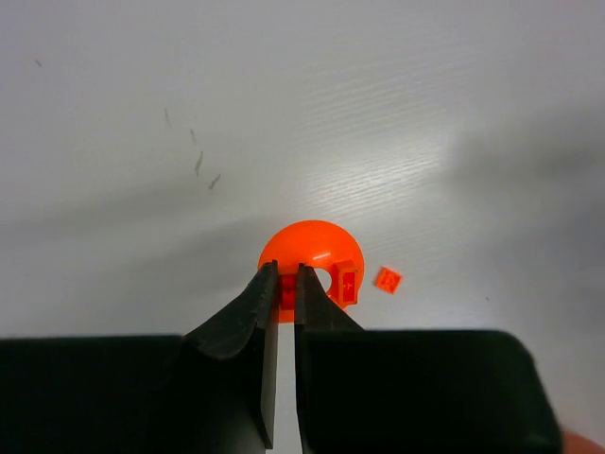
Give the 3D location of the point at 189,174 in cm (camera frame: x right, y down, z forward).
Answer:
(-8.6, -3.9, 27.4)

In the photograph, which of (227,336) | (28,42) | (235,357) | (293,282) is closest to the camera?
(235,357)

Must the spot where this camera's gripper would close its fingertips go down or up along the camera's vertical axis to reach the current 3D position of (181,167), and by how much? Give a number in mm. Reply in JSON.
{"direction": "up", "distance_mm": 63}

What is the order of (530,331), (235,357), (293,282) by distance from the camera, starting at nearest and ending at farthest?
(235,357) → (293,282) → (530,331)

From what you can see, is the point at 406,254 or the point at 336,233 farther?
the point at 406,254

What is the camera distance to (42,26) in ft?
0.85

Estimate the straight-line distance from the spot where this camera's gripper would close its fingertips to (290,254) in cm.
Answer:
0.7

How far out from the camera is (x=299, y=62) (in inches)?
10.89

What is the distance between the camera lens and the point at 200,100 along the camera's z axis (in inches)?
10.70

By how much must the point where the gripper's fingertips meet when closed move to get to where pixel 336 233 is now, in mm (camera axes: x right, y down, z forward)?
(19, -16, 5)

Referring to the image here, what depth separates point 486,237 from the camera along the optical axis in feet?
0.97

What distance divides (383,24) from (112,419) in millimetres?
312

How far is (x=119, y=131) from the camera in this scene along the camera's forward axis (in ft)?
0.88

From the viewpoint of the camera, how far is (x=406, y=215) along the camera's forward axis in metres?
0.29

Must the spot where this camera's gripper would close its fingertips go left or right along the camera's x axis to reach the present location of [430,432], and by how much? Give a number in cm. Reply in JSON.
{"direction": "right", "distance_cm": 1.7}

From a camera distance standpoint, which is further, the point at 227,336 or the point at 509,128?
the point at 509,128

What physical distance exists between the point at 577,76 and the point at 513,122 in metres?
0.07

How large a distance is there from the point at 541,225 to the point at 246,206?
23.9 centimetres

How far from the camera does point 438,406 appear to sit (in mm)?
30

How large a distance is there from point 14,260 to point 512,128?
393 millimetres

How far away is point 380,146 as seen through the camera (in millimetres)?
285

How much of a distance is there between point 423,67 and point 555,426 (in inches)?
11.76

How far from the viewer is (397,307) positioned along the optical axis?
0.964 feet

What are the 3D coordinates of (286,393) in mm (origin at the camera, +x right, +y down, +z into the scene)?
(-15, 131, 291)

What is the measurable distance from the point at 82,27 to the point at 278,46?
5.50 inches

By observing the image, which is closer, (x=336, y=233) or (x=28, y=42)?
(x=336, y=233)

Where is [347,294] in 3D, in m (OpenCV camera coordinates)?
(0.017, 0.027, 0.148)
